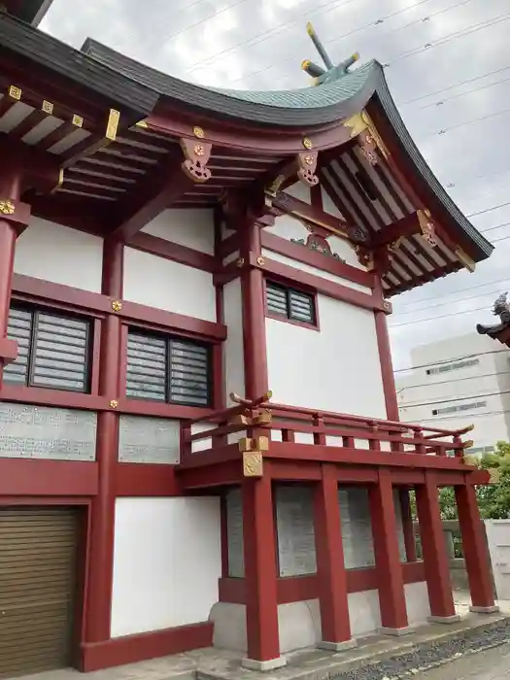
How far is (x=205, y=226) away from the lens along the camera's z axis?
8812 millimetres

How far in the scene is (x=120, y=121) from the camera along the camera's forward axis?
5293 millimetres

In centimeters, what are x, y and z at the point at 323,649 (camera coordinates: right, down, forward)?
(79, 360, 654)

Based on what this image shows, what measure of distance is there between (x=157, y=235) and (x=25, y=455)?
3546 millimetres

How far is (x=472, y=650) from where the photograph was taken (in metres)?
6.95

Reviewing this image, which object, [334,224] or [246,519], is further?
[334,224]

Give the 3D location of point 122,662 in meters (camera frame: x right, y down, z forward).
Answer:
(-1.44, 3.51, 6.12)

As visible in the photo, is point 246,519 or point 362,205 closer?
point 246,519

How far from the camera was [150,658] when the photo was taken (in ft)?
20.8

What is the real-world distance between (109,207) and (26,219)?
203 centimetres

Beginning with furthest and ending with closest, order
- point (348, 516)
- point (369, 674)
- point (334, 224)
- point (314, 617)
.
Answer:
point (334, 224)
point (348, 516)
point (314, 617)
point (369, 674)

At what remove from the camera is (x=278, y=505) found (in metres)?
7.45

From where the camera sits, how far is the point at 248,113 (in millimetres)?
6723

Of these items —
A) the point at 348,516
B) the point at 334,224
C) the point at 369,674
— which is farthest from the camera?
the point at 334,224

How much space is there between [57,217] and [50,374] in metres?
2.00

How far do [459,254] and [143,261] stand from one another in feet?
20.2

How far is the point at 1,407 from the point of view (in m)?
6.00

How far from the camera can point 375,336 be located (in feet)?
32.5

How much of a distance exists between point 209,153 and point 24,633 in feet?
18.3

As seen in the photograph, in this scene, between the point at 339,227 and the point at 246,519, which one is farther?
the point at 339,227

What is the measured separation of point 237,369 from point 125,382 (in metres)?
1.61

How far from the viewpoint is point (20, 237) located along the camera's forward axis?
262 inches

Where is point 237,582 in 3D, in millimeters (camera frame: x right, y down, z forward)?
(-218, 3019, 7000)
